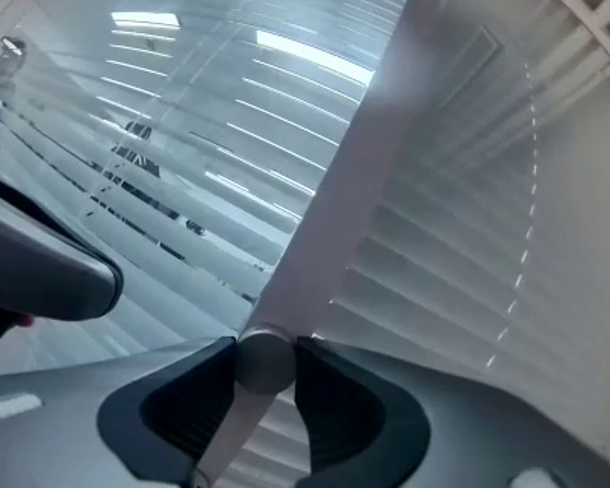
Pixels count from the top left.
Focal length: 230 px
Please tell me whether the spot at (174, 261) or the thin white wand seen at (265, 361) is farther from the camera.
spot at (174, 261)
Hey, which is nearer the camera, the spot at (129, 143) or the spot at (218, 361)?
spot at (218, 361)
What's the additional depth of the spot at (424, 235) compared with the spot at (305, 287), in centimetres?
2.2
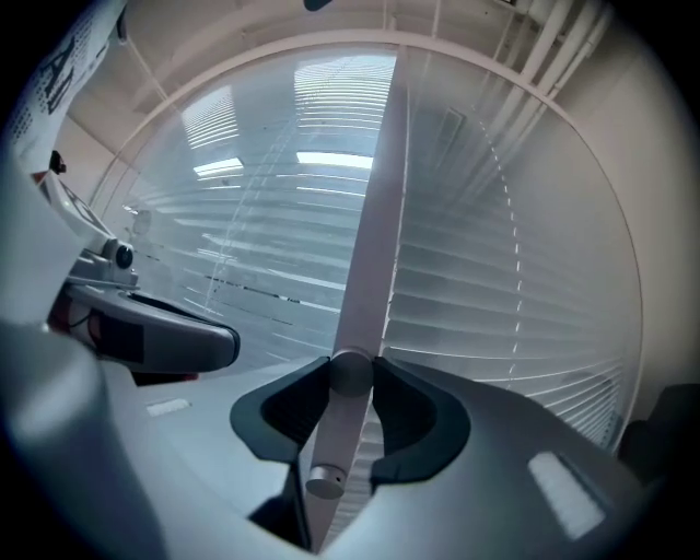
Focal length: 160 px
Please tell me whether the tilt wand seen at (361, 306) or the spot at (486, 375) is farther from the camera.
spot at (486, 375)
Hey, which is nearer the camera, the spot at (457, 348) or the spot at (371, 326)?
spot at (371, 326)
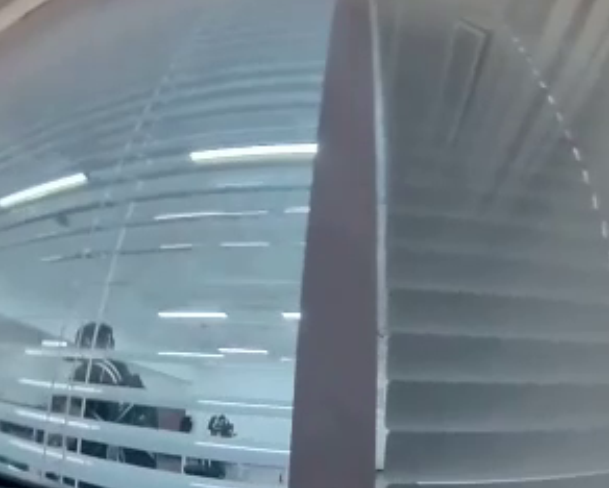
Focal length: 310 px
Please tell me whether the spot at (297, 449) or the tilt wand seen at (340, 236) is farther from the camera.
tilt wand seen at (340, 236)
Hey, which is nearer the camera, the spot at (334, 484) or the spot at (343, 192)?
spot at (334, 484)
